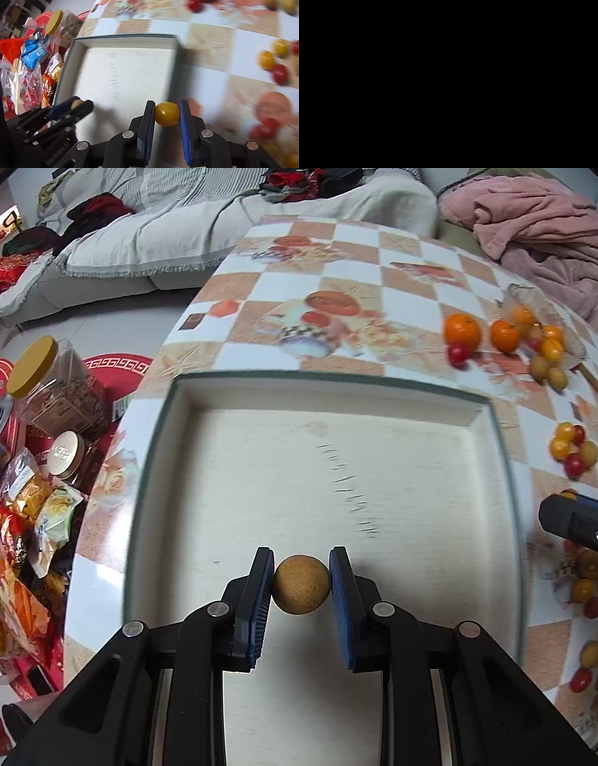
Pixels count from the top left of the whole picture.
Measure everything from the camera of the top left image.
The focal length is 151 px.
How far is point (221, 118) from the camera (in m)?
0.158
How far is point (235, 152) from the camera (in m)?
0.062
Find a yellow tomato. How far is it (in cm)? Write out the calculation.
Pixel: (167, 113)
Endpoints: (167, 101), (167, 126)
Apparent span = 126 - 101 = 25 px
Real span ~ 1.9 cm
Distance from the camera = focal length * real span / apparent span = 151 * 1.9 / 25 = 11.5 cm
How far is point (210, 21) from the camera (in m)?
0.201
